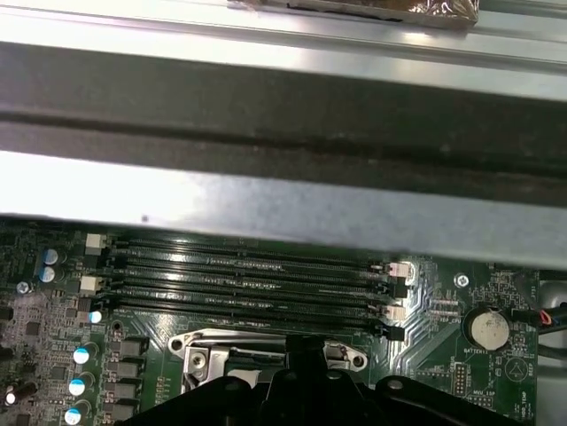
The distance from the camera to the spot at (x=510, y=392) comes out to 18.2 cm.
The distance from the camera to the grey case wall @ (x=265, y=204) comes out to 3.8 cm.
The distance from the camera to the spot at (x=410, y=264) comes out to 18.6 cm.
